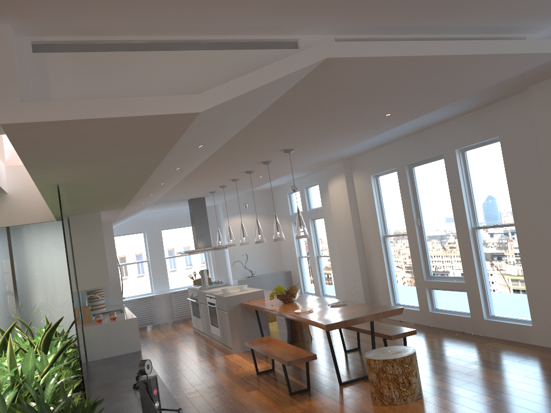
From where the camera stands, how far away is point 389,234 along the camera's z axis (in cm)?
838

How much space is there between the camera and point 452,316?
699 centimetres

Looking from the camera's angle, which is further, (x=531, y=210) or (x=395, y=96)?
(x=531, y=210)

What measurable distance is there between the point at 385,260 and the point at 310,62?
6060mm

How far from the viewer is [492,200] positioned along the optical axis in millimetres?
6219

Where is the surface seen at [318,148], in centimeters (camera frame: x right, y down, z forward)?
(49, -67, 598)

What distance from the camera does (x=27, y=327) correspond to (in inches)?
263

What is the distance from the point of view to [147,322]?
38.8 ft

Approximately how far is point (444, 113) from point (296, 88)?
3.26 metres

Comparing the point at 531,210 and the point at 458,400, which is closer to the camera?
the point at 458,400

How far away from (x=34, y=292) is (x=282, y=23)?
595 centimetres

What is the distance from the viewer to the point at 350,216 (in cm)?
900

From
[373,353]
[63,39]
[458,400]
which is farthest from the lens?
[373,353]

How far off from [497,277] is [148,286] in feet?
26.8

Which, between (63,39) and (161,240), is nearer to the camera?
(63,39)

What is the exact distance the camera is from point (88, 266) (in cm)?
684

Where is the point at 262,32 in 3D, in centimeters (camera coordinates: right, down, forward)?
(-7, -94, 282)

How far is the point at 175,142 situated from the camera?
10.4 ft

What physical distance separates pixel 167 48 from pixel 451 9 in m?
1.57

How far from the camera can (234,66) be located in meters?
2.78

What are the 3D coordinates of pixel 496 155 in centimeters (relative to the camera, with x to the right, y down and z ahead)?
(257, -60, 608)

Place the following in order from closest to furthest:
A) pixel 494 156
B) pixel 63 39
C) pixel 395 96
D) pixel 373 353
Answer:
pixel 63 39
pixel 395 96
pixel 373 353
pixel 494 156

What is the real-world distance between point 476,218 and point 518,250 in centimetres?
74
